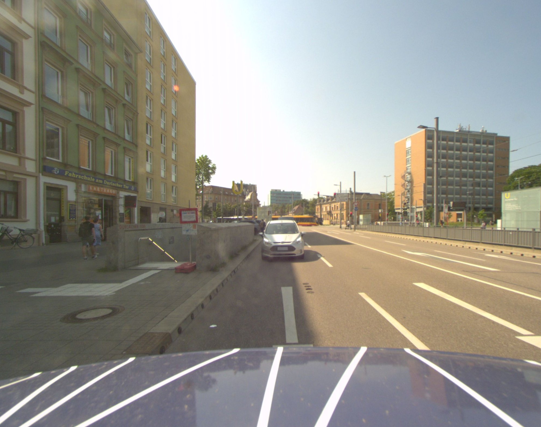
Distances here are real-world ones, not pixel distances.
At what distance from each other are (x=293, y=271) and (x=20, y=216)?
47.6ft

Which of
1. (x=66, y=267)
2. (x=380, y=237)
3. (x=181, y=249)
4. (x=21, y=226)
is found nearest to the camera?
(x=66, y=267)

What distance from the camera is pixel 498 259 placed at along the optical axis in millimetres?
9973

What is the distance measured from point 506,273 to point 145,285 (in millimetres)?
10193

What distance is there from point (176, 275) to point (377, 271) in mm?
5945

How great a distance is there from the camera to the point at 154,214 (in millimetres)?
26243

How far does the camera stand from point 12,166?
42.2ft

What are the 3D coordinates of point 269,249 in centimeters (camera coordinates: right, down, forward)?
(-3, 138, 948)

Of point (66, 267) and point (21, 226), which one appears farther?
point (21, 226)

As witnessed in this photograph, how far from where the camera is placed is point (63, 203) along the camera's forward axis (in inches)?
617

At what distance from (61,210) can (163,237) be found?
1028 cm

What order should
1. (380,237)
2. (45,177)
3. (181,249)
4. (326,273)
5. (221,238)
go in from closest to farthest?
(326,273), (221,238), (181,249), (45,177), (380,237)

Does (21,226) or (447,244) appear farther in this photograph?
(447,244)

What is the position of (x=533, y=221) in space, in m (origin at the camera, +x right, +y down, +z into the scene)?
(23.38, 0.74, 20.90)

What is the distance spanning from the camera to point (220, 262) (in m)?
8.31

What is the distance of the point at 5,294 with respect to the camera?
18.7 ft

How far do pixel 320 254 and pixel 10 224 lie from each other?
15145 mm

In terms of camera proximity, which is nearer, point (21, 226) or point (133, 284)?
point (133, 284)

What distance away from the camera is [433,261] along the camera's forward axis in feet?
29.6

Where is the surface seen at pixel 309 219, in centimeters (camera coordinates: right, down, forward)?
(1197, 186, 7505)

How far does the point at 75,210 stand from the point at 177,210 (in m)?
15.5

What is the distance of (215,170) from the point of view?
55903 mm

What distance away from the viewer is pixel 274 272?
7944mm
